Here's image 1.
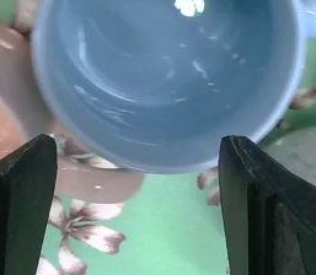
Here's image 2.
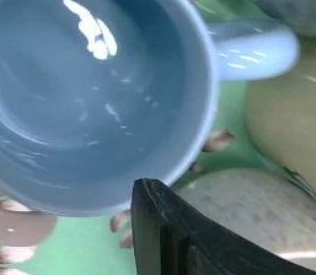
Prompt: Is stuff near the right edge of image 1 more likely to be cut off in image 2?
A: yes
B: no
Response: B: no

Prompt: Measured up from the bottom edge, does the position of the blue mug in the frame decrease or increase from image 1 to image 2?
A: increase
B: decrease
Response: B: decrease

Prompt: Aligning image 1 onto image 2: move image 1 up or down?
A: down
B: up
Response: A: down

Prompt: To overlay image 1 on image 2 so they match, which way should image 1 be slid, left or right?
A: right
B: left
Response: B: left

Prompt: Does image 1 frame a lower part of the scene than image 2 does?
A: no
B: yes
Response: B: yes

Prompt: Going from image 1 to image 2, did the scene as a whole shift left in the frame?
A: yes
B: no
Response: A: yes

